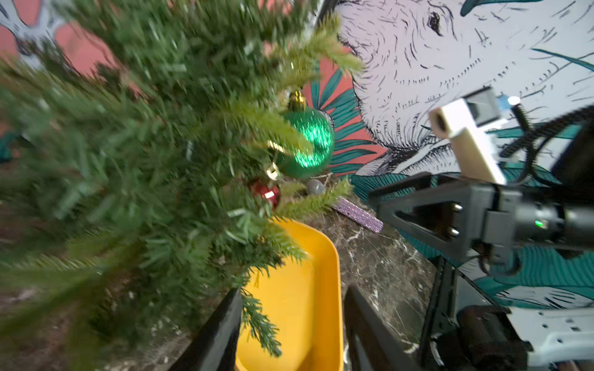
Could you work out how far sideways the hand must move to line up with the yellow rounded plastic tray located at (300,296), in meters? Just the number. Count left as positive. -0.016
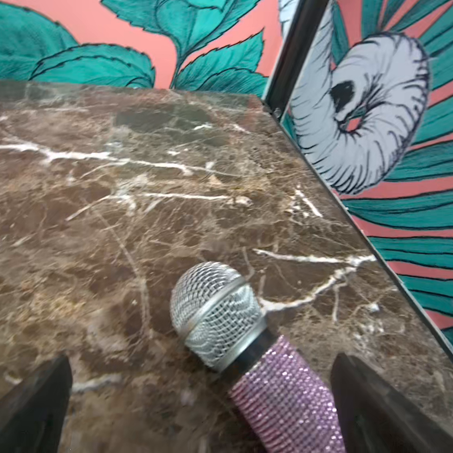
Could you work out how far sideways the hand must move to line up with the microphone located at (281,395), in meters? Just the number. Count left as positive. -0.039
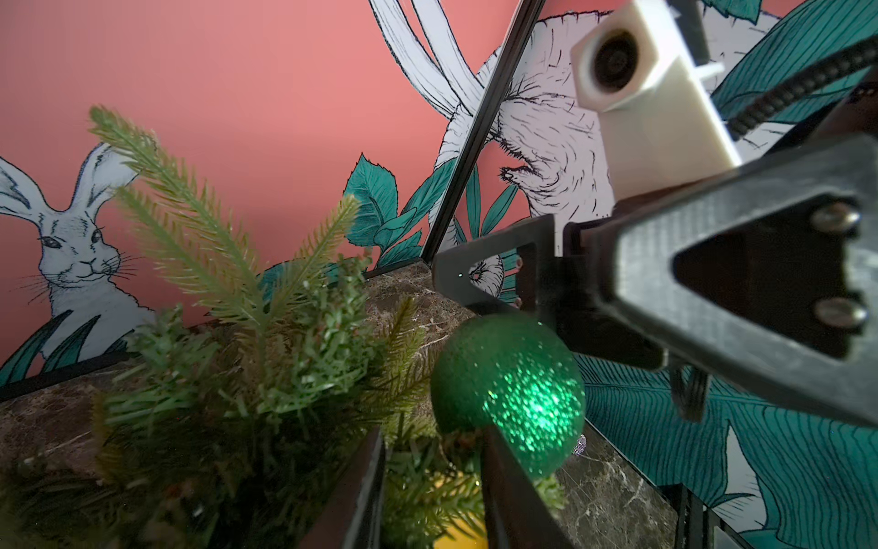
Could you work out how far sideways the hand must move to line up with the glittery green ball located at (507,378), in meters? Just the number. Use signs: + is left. -0.024
